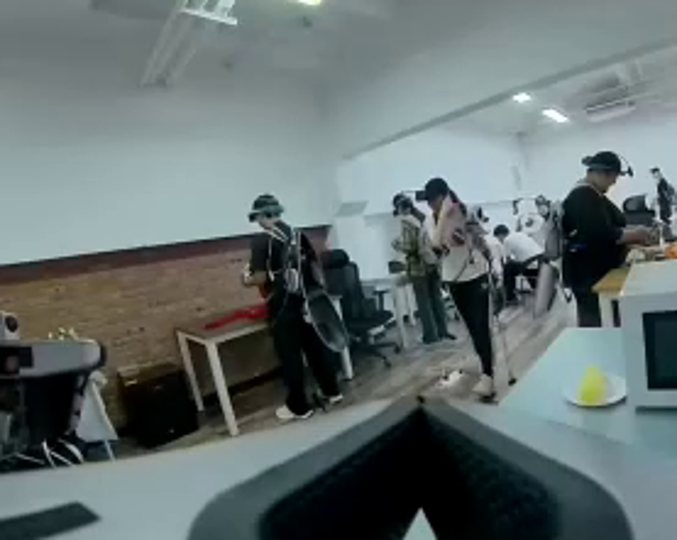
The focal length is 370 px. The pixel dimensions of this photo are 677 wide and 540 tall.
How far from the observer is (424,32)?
8.999 feet

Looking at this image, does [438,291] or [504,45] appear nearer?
[504,45]

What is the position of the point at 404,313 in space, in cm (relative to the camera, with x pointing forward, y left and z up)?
(439.4, -77.7, -54.0)

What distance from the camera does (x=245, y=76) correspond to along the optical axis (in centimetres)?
335.4

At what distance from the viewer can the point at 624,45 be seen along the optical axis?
1.628 meters

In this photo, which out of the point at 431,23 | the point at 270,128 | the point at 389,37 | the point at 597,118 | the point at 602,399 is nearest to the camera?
the point at 602,399

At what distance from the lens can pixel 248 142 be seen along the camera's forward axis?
341.0 centimetres

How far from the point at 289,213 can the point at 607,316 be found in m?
2.933

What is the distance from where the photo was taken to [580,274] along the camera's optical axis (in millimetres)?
1884

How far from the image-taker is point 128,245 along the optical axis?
2.822 meters

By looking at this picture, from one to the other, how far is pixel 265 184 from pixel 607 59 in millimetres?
3090

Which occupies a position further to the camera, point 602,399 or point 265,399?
point 265,399

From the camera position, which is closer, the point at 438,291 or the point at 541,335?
the point at 541,335

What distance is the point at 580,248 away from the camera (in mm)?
1831

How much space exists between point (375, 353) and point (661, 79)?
5848 millimetres

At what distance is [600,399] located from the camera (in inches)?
25.13

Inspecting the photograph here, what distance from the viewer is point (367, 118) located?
348.2cm

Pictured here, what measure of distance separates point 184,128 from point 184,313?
1568 millimetres

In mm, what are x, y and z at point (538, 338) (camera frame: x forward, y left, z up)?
(3074, -1814, -686)

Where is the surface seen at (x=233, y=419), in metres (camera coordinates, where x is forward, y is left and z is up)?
(2.581, 0.750, -1.036)

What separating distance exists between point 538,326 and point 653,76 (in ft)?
14.862

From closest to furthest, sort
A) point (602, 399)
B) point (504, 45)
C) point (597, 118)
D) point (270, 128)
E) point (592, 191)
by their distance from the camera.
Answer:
point (602, 399) → point (592, 191) → point (504, 45) → point (270, 128) → point (597, 118)

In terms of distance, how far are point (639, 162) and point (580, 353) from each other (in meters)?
6.258
